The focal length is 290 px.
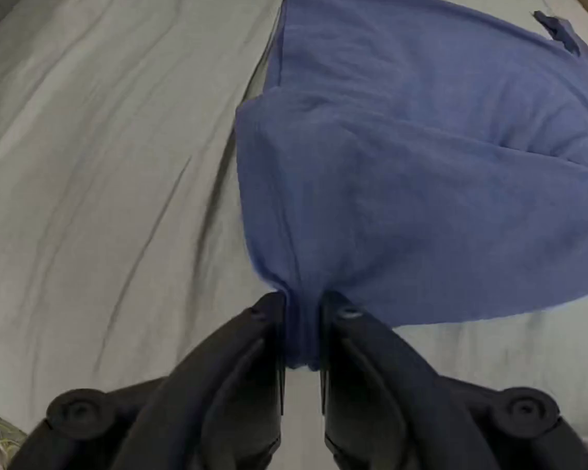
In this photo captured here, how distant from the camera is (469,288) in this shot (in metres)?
0.170

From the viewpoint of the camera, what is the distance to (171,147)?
0.652 feet

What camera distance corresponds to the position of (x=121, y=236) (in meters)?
0.180

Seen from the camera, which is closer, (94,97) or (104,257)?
(104,257)

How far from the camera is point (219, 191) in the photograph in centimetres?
19.2

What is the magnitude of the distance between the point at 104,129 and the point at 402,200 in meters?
0.235

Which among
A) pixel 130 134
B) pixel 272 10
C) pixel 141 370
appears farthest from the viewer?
pixel 272 10

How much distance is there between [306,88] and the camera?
0.678 feet

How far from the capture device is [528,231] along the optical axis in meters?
0.176

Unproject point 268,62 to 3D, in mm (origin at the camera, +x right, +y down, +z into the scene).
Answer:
(-23, -147, 222)

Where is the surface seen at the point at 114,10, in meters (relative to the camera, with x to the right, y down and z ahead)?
(-0.229, -0.262, 0.243)

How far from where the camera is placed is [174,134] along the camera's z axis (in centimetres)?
20.2

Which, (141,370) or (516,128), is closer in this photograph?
(141,370)

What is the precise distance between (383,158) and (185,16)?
0.845ft

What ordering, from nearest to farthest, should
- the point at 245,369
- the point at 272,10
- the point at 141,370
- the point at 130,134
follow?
the point at 245,369 → the point at 141,370 → the point at 130,134 → the point at 272,10

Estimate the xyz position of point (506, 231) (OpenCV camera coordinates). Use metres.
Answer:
(0.151, 0.005, 0.177)

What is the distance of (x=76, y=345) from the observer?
15.9cm

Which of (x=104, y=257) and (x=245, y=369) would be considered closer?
(x=245, y=369)

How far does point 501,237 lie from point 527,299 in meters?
0.051

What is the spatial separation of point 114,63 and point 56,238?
0.174 meters

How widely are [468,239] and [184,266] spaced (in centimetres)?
18.4

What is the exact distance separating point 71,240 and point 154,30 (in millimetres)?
225

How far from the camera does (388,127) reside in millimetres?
191
